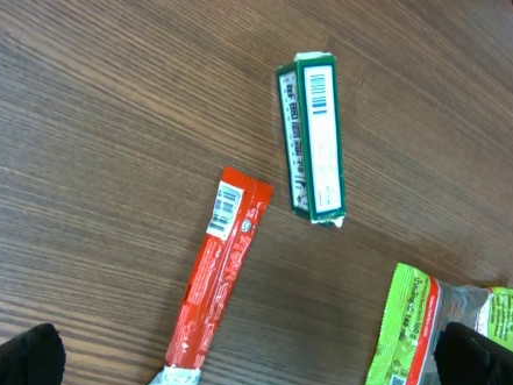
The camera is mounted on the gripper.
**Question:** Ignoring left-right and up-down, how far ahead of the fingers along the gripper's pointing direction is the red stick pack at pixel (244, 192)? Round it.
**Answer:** The red stick pack at pixel (244, 192) is 15 centimeters ahead.

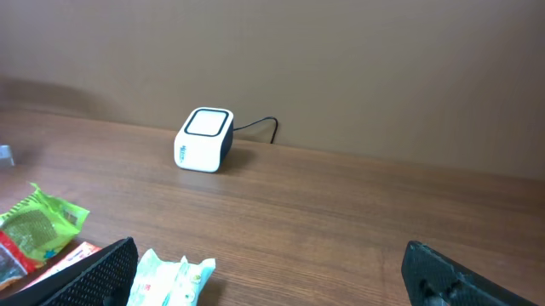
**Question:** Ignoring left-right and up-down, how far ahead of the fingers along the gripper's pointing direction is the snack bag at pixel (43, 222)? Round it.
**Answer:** The snack bag at pixel (43, 222) is 17 centimeters ahead.

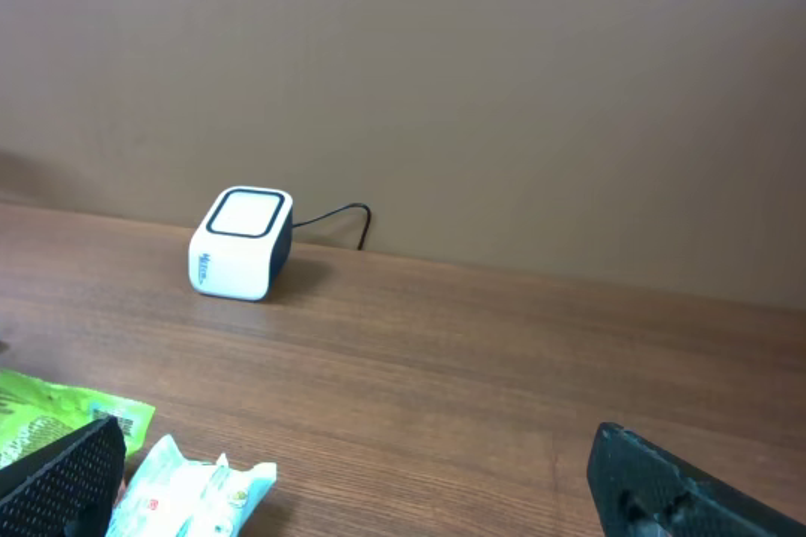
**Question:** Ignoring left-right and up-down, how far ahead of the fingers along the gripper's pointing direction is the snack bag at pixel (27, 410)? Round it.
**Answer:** The snack bag at pixel (27, 410) is 17 centimeters ahead.

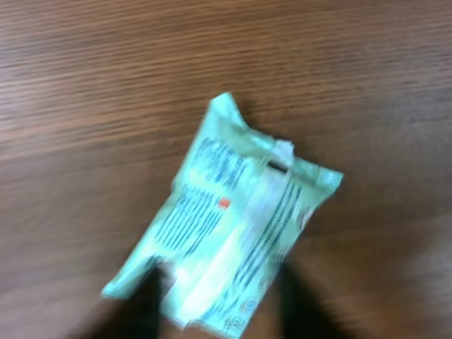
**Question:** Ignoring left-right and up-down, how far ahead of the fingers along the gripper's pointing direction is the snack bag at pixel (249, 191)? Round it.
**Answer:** The snack bag at pixel (249, 191) is 6 centimeters ahead.

